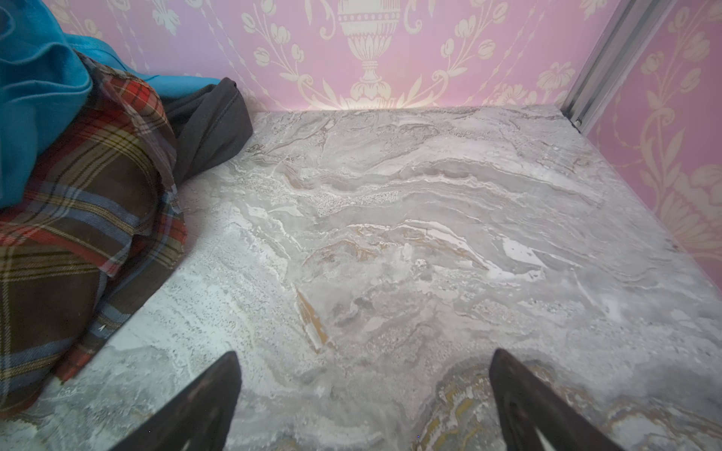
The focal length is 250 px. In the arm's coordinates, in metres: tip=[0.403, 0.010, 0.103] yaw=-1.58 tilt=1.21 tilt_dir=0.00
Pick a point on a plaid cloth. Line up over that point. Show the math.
Plaid cloth: at (94, 230)
Going straight down, the gripper lands at: (365, 407)
Error right in the picture ≈ -0.190 m
Error up in the picture ≈ 0.091 m
Picture right, in the arm's axes = (cos(yaw), sin(yaw)) = (cos(-1.58), sin(-1.58)) = (-0.009, -1.000)
Picture up, in the arm's axes = (-sin(yaw), cos(yaw)) = (1.000, -0.009)
Move = error right × picture right + error up × picture up = -0.190 × (-0.009, -1.000) + 0.091 × (1.000, -0.009) = (0.093, 0.189) m
Goal = tip + move = (0.403, 0.010) + (0.093, 0.189) = (0.496, 0.199) m
Length of the move = √(0.093² + 0.189²) = 0.211 m
Lined up before moving (within 0.02 m)? 0.211 ≥ 0.02, so no
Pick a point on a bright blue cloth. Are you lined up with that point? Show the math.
Bright blue cloth: at (174, 87)
Going straight down, the gripper lands at: (365, 407)
Error right in the picture ≈ -0.238 m
Error up in the picture ≈ 0.313 m
Picture right, in the arm's axes = (cos(yaw), sin(yaw)) = (cos(-1.58), sin(-1.58)) = (-0.009, -1.000)
Picture up, in the arm's axes = (-sin(yaw), cos(yaw)) = (1.000, -0.009)
Move = error right × picture right + error up × picture up = -0.238 × (-0.009, -1.000) + 0.313 × (1.000, -0.009) = (0.315, 0.235) m
Goal = tip + move = (0.403, 0.010) + (0.315, 0.235) = (0.718, 0.245) m
Length of the move = √(0.315² + 0.235²) = 0.393 m
Lined up (within 0.02 m)? 0.393 ≥ 0.02, so no
